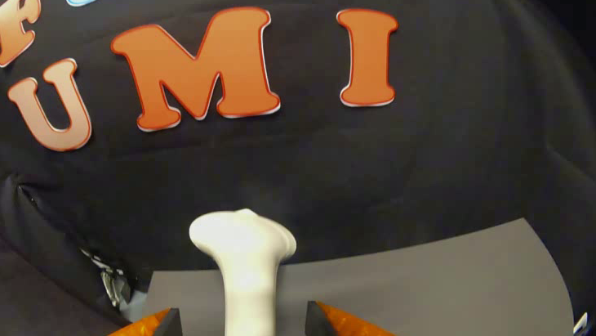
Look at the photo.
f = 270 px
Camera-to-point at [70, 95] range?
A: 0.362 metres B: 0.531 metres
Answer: B
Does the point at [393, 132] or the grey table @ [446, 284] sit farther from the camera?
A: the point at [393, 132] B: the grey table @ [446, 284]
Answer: A
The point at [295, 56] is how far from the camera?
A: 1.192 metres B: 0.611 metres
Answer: B
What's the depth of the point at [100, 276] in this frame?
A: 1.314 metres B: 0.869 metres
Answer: B
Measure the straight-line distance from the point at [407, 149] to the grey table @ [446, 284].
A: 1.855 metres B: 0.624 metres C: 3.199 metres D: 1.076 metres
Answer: B
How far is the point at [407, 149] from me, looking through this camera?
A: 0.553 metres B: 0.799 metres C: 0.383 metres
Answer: B
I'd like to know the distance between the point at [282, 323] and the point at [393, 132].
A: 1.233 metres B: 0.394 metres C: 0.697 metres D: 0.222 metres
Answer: C
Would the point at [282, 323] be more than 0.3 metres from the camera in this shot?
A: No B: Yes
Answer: A
